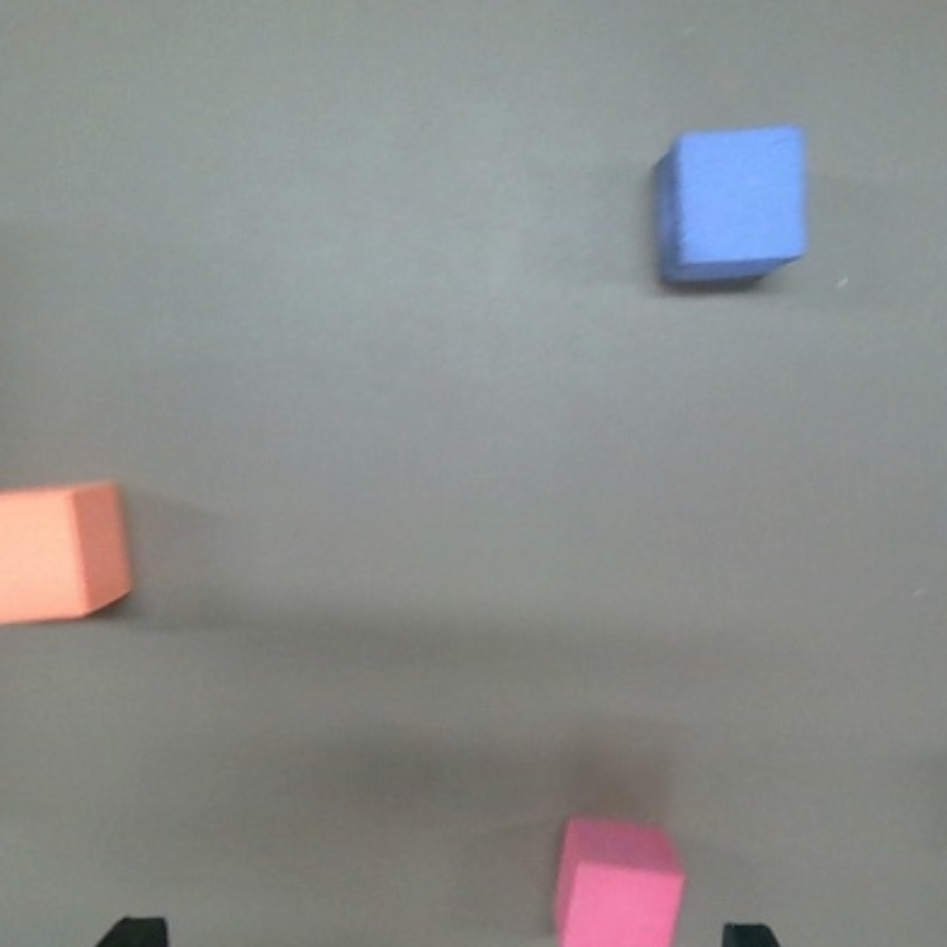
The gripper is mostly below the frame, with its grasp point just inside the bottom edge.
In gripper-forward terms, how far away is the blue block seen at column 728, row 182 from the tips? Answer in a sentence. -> It's 289 mm.
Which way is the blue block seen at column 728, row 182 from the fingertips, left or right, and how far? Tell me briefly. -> About 112 mm to the right.
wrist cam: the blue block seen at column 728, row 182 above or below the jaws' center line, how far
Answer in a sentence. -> Go 227 mm up.
